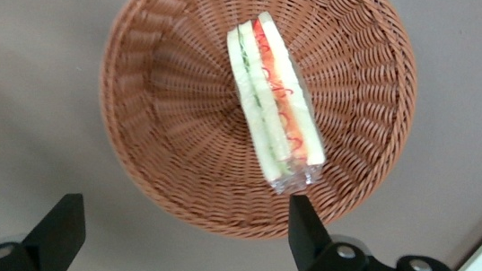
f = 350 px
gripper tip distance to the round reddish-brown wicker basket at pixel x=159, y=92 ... 8.8 inches.
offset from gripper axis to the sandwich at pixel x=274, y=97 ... Right 2.4 inches / up 1.0 inches.
